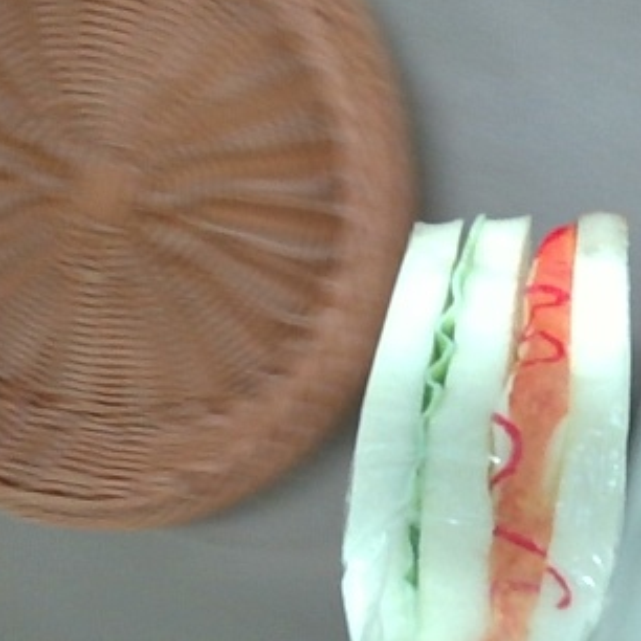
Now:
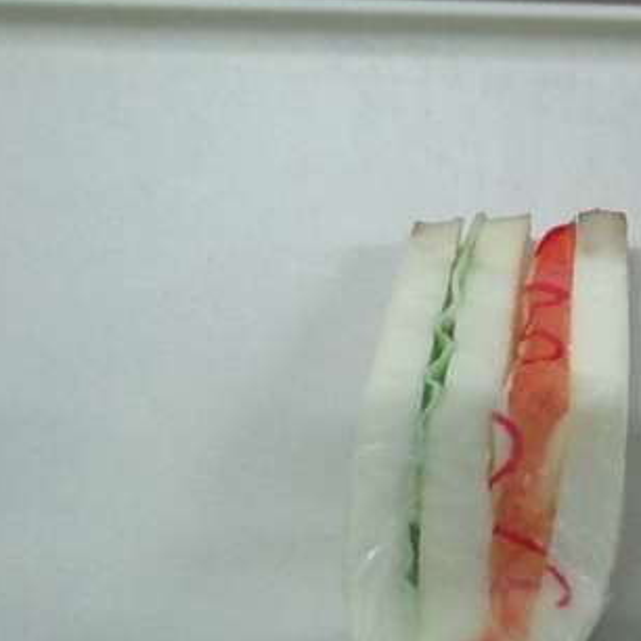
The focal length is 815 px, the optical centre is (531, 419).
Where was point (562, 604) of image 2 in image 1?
moved
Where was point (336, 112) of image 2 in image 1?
out of view
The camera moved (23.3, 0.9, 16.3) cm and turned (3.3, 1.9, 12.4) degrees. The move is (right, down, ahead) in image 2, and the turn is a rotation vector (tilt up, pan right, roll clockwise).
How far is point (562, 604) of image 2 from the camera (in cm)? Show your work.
Match in image 1: it moved, so can't triangulate
Depth ≈ 12.7 cm
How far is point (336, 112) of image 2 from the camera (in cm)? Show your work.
Match in image 1: out of view, so can't triangulate
Depth ≈ 20.0 cm
